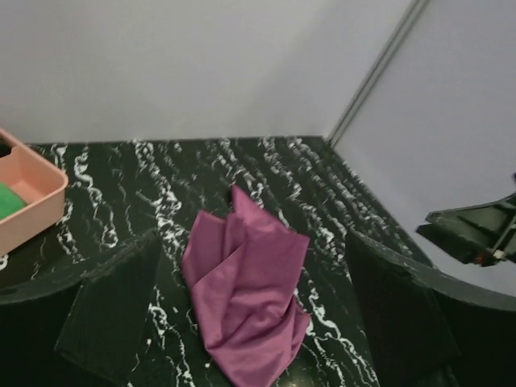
Estimate the left/right move needed to align the gripper with the cloth at 243,260. Tell me briefly.
0.030 meters left.

Along the direction of approach, how far does the cloth at 243,260 lie ahead of the tips? Answer in a sentence.
That'd be 0.208 meters.

